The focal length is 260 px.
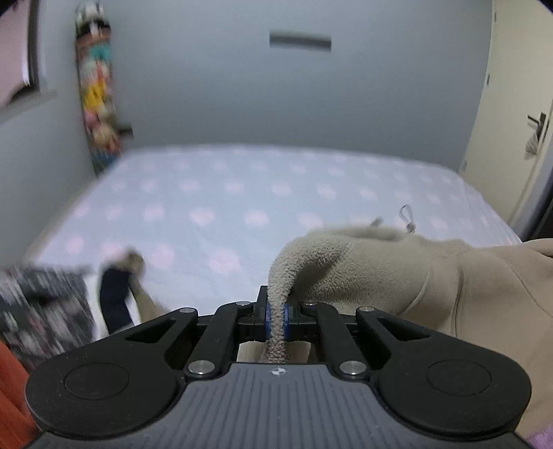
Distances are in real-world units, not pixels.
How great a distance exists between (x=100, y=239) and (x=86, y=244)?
1.72 inches

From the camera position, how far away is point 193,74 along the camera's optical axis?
143.3 centimetres

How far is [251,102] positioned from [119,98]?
99.4 cm

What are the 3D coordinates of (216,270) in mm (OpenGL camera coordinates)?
(-108, -68, -493)

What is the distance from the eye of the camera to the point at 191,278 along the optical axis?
472 mm

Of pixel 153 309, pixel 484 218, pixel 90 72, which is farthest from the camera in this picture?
pixel 90 72

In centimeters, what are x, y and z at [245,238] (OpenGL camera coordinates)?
(-6.0, -0.7, -56.7)

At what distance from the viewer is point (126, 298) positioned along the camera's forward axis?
35.6cm

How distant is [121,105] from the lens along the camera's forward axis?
1514 mm

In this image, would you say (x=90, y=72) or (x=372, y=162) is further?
(x=90, y=72)

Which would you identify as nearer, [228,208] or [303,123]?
[228,208]

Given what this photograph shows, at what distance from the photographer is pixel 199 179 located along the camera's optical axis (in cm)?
77.1

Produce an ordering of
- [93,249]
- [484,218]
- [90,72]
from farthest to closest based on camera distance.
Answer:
1. [90,72]
2. [484,218]
3. [93,249]

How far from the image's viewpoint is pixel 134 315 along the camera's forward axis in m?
0.343

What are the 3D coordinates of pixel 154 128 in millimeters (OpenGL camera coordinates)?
(-873, 787, -1671)

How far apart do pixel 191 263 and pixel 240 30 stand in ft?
5.023

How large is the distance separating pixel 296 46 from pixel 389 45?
0.636 metres

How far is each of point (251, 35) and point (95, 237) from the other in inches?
58.27

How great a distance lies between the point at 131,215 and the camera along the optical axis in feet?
2.076

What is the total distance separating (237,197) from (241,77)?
47.54 inches

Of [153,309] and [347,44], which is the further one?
[347,44]

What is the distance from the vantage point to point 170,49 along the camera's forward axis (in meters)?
1.291

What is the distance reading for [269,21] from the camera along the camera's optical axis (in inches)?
47.92
